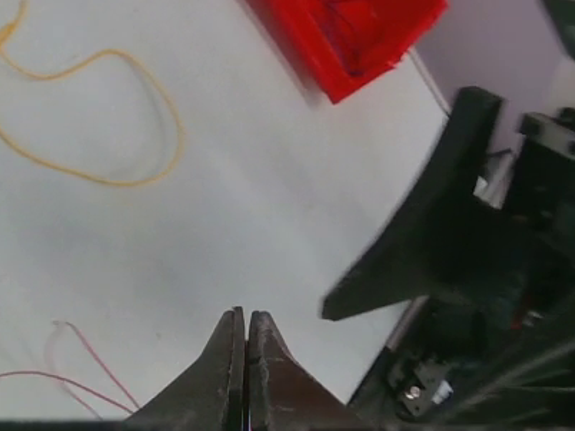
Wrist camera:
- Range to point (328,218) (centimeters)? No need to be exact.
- 57 cm, roughly.
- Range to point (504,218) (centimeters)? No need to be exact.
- 26 cm, roughly.
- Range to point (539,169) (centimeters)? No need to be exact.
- 25 cm, roughly.
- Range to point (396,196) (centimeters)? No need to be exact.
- 64 cm, roughly.
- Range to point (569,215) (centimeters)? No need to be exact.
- 23 cm, roughly.
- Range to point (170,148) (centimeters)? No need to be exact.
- 47 cm, roughly.
